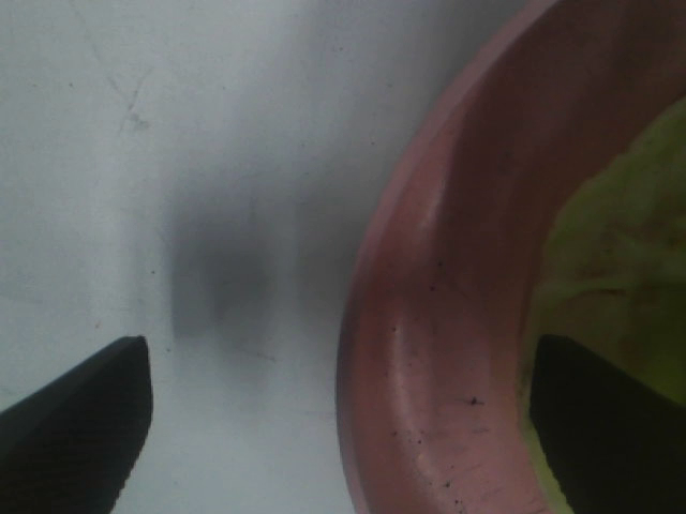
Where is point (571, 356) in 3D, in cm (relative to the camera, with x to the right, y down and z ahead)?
(4.5, 2.3, 10.5)

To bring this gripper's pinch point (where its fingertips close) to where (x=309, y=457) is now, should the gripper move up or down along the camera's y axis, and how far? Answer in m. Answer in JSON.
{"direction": "down", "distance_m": 0.034}

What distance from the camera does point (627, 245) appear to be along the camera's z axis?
11.7 centimetres

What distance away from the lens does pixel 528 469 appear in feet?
0.454

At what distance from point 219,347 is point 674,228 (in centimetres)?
11.3

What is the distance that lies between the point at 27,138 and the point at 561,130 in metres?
0.123

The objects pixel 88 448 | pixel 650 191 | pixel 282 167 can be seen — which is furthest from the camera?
pixel 282 167

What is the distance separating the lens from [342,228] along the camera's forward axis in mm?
140

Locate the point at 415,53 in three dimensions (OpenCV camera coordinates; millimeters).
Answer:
(17, -44, 129)

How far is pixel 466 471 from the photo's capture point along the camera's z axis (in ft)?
0.457

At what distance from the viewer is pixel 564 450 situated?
10.7cm

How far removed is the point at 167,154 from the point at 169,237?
0.069 ft

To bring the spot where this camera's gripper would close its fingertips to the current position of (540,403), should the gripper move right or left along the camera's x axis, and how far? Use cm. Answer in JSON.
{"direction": "right", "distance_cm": 4.3}

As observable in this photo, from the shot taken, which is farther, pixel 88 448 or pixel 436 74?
pixel 436 74

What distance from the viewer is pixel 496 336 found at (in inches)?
5.15

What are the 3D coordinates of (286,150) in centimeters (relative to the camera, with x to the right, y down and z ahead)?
(-1.4, -2.2, 13.3)

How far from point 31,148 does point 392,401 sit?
106 millimetres

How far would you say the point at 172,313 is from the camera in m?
0.143

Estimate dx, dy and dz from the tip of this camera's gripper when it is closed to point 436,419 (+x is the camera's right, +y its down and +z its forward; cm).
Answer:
(2.3, 1.4, 1.4)

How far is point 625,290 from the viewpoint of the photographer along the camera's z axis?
119 mm

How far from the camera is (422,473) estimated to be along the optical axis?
139mm

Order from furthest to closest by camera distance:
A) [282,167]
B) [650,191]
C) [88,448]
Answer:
[282,167] > [650,191] > [88,448]

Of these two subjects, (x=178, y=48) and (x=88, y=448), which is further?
(x=178, y=48)

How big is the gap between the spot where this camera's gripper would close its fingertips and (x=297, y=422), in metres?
0.043

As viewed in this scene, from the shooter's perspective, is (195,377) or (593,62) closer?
(593,62)

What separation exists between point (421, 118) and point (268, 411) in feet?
0.300
